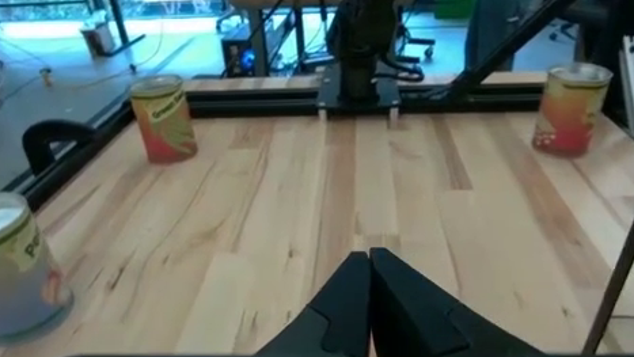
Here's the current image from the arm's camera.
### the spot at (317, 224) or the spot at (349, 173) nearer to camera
spot at (317, 224)

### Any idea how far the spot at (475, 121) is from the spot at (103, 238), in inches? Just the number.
20

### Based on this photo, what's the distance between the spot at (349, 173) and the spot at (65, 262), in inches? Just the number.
12

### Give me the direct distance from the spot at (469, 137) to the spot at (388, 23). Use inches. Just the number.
7

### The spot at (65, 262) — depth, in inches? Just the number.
16

